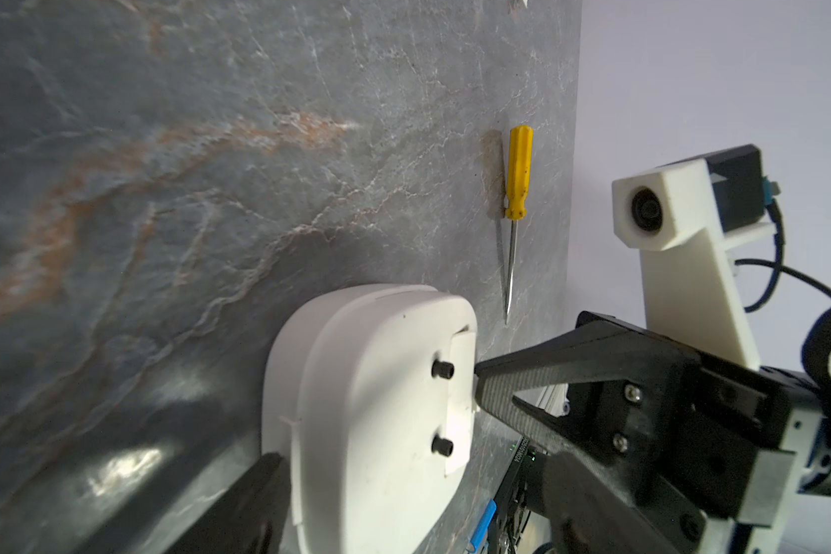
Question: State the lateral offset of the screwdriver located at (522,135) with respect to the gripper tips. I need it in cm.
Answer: right: 8.5 centimeters

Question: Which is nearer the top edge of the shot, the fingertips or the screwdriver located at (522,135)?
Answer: the screwdriver located at (522,135)

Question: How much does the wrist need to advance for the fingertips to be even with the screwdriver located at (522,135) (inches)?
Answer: approx. 8.5 inches

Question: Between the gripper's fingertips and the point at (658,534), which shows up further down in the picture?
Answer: the point at (658,534)

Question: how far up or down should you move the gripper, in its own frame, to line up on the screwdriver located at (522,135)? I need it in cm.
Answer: up: 6.4 centimeters

